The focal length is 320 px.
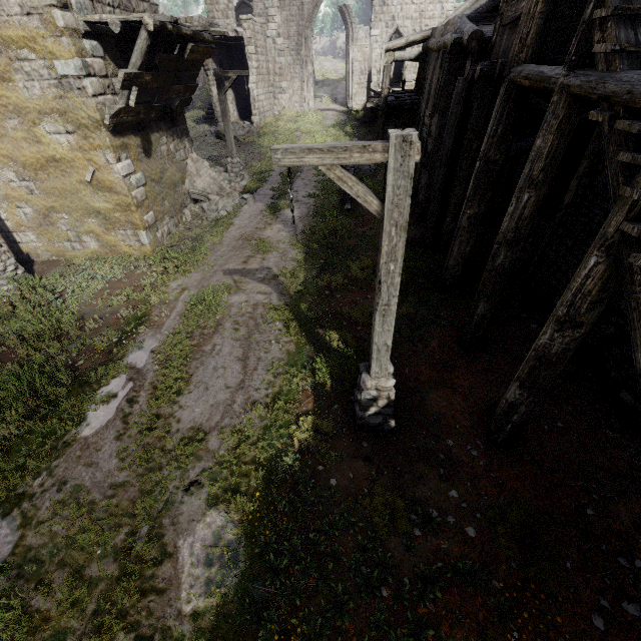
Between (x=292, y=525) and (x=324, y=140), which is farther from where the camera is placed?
(x=324, y=140)

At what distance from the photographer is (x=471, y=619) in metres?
3.97

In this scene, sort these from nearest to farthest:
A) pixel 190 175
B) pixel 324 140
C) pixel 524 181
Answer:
1. pixel 524 181
2. pixel 190 175
3. pixel 324 140

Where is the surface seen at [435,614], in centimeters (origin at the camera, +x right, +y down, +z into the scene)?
(144, 369, 402)

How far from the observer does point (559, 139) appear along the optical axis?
15.3 feet

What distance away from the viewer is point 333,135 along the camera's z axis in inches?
883

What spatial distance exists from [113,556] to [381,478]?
408 centimetres

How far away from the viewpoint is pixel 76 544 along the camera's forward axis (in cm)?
465

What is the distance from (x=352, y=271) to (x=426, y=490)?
6.34 m

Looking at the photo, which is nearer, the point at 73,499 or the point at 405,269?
the point at 73,499

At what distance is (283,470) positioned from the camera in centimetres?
552

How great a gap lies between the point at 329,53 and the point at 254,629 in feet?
304

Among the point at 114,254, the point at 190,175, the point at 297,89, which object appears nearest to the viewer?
the point at 114,254

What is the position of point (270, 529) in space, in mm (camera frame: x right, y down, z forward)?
(-743, 3131, 4805)

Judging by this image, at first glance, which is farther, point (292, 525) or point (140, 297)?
point (140, 297)

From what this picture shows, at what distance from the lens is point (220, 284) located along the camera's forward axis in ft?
32.1

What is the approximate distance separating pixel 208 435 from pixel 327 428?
219 centimetres

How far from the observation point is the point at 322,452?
18.5 ft

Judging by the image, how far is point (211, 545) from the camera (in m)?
4.61

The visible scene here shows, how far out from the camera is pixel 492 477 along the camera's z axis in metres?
5.25

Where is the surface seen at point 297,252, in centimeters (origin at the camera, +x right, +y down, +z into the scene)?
(-78, -234, 1109)

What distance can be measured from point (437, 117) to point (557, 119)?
8432 mm

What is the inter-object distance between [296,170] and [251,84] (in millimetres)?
12116
